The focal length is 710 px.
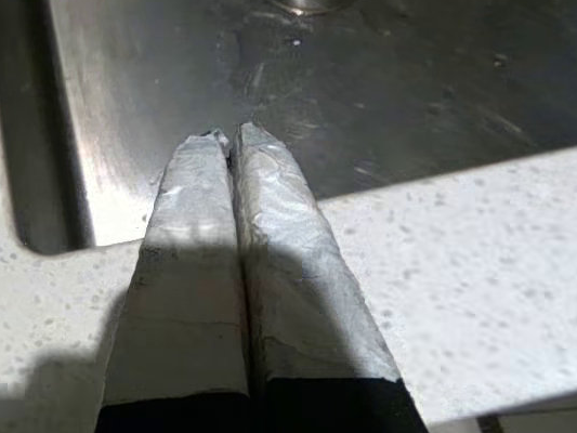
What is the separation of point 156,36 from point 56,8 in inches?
3.58

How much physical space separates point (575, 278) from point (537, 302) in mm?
23

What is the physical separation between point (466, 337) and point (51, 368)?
7.24 inches

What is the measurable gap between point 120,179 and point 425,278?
0.293 metres

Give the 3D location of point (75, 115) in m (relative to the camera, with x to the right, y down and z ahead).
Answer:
(-0.176, -0.084, 0.557)

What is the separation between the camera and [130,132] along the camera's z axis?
1.829 ft

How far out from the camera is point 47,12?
57.2 cm

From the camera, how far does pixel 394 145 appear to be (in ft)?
1.954

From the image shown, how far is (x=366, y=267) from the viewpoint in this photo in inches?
13.19

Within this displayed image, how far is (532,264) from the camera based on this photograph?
0.354m

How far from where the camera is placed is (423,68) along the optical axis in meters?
0.614

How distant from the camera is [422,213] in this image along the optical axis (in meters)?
0.352

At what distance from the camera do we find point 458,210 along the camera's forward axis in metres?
0.355

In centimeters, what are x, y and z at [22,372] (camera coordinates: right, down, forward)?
(-11.0, 6.5, 27.9)

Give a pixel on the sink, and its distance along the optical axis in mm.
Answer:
(336, 43), 602 mm
